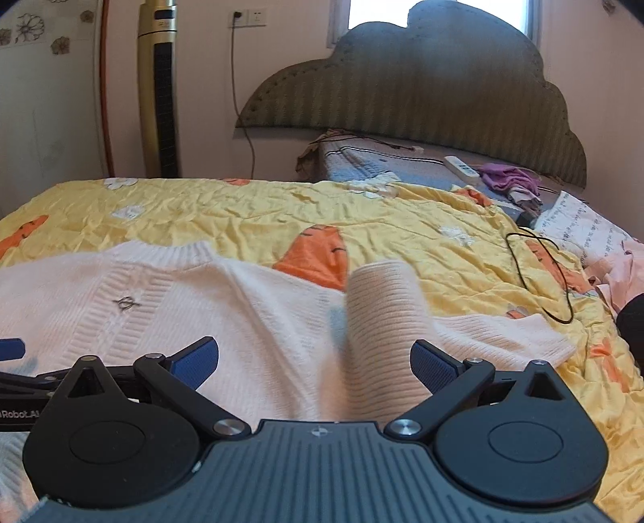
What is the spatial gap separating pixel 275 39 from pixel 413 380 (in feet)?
4.405

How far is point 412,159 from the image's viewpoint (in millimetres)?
966

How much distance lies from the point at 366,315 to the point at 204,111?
1294 millimetres

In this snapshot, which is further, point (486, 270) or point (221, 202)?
point (221, 202)

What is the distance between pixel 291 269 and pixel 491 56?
4.741 feet

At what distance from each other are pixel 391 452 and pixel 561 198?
101.2 cm

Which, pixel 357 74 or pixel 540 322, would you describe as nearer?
pixel 540 322

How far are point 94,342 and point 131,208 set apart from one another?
1.049 ft

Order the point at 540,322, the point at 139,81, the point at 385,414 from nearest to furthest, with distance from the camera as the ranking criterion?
the point at 385,414 → the point at 540,322 → the point at 139,81

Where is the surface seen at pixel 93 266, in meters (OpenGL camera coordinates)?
(-0.272, 0.004, -0.292)

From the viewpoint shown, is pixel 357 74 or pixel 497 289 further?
pixel 357 74

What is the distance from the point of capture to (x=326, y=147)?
1.012 meters

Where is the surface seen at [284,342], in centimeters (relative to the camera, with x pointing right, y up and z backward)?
(-2.8, -6.0, -24.3)

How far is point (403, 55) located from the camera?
3.295 ft

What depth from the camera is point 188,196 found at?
513mm

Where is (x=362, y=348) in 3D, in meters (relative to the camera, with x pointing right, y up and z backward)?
(0.032, -0.056, -0.207)

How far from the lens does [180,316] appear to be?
0.876 feet

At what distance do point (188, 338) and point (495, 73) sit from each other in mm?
1576

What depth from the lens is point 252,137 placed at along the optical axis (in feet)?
4.006

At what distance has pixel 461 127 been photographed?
1.188m

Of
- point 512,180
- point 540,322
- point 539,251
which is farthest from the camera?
point 512,180

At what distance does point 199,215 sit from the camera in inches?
17.43

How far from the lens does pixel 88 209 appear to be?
1.491 ft
